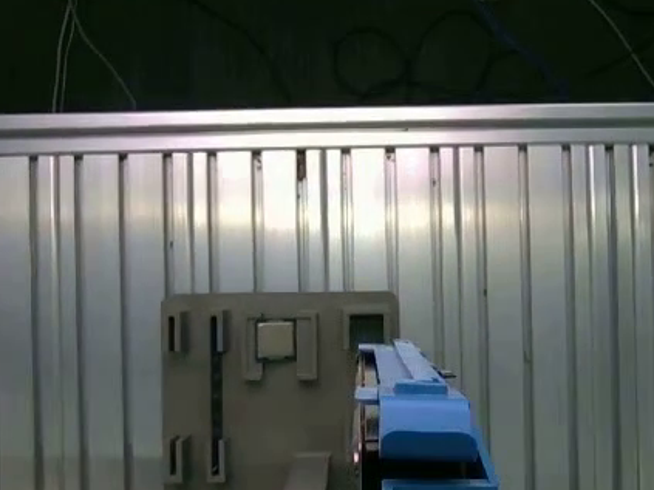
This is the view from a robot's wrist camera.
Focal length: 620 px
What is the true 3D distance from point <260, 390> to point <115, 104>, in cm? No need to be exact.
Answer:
My estimate is 109 centimeters.
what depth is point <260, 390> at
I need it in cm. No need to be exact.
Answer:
54 centimeters or so.
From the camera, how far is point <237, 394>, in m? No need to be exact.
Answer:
That's 0.54 meters.
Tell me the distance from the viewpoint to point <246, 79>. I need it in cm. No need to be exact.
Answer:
The depth is 142 centimeters.
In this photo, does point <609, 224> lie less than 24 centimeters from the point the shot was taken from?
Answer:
no
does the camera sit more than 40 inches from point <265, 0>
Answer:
yes
